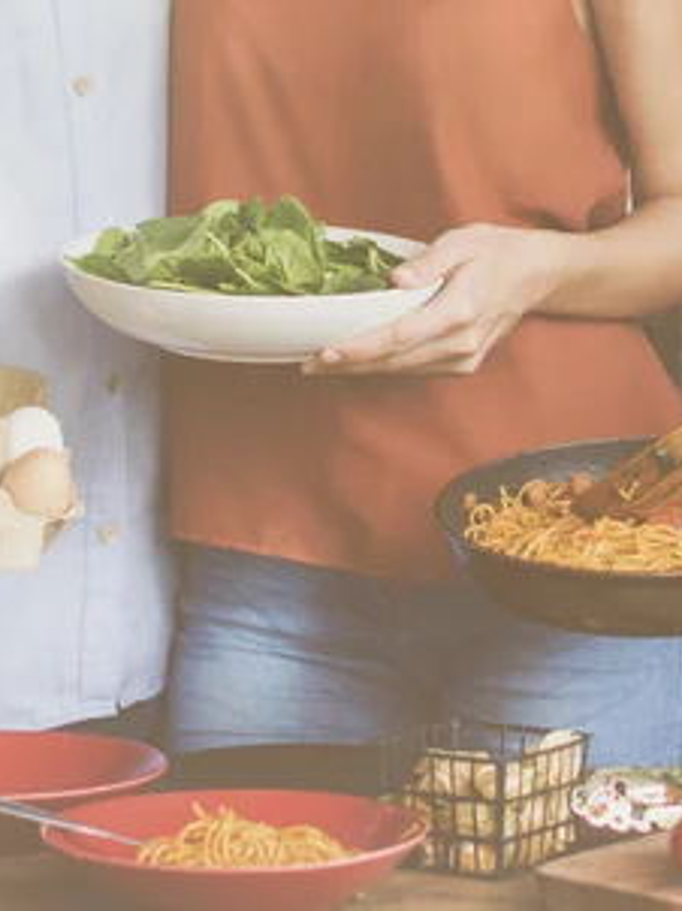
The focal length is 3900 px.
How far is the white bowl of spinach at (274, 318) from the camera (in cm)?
268.6
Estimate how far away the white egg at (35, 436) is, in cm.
260.2
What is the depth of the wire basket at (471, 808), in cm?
247.2
